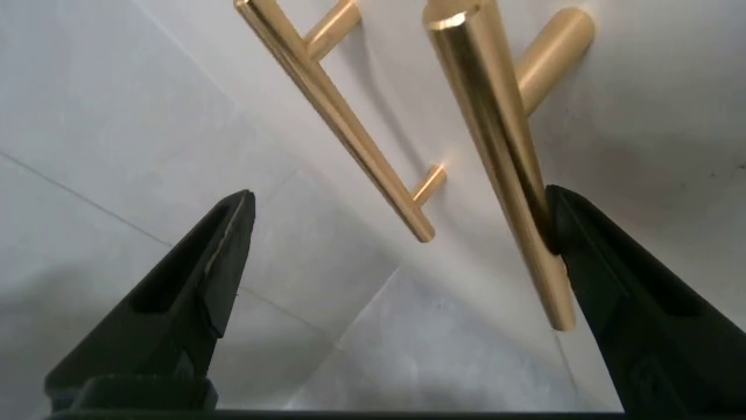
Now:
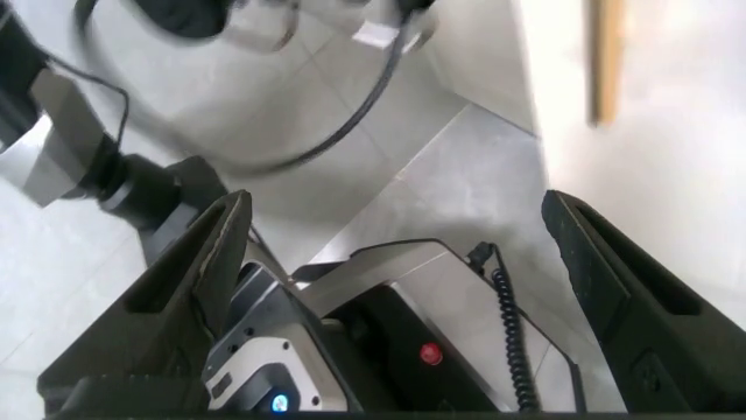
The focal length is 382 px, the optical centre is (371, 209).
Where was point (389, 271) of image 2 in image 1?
out of view
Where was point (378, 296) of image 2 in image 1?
out of view
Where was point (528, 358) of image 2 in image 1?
out of view
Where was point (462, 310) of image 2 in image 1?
out of view
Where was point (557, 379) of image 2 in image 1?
out of view
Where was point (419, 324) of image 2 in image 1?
out of view
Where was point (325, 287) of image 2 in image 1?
out of view
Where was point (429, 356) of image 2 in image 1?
out of view
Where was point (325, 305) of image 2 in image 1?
out of view
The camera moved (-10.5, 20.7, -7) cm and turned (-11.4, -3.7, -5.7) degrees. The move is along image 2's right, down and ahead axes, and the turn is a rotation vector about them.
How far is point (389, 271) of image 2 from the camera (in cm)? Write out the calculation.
In image 1: out of view, so can't triangulate
Estimated depth ≈ 60.8 cm
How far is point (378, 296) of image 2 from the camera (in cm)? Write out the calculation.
In image 1: out of view, so can't triangulate
Estimated depth ≈ 59.0 cm
